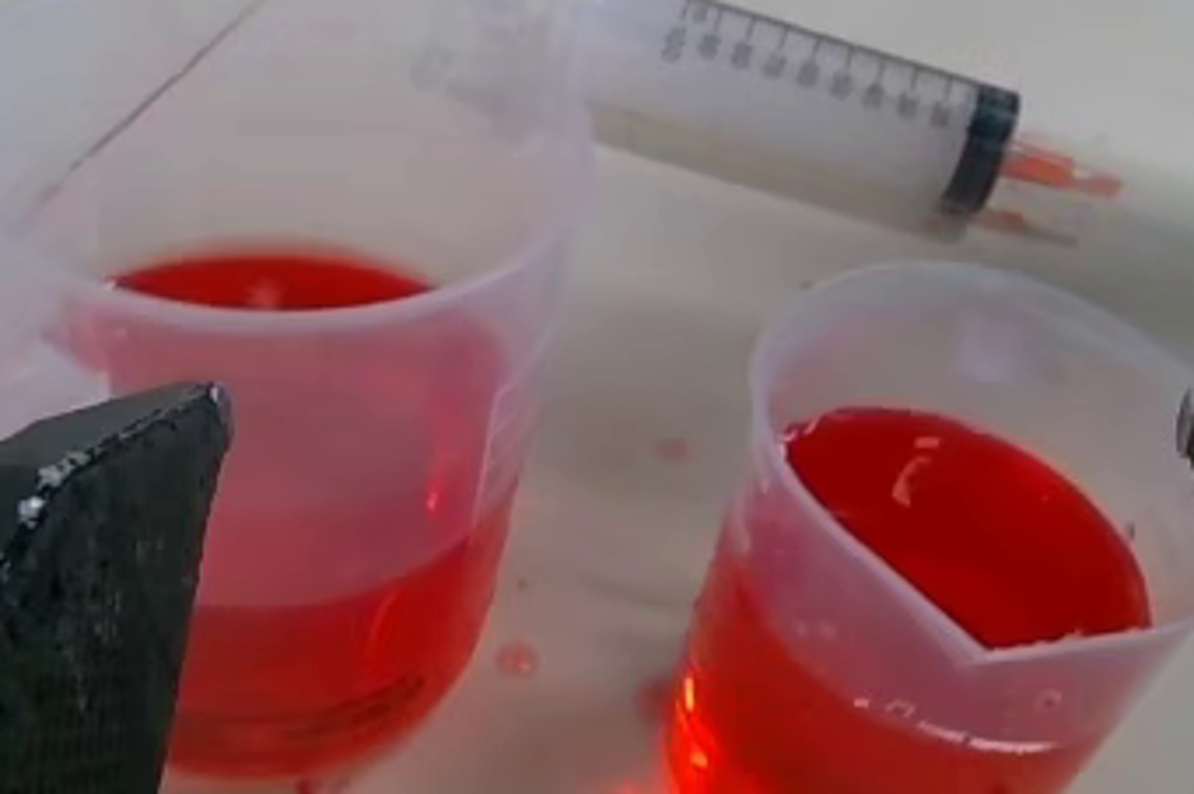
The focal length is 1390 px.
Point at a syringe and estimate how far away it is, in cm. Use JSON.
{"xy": [803, 103], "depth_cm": 38.5}
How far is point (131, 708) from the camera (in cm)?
8.1
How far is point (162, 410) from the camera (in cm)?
9.0
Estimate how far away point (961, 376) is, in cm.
23.4
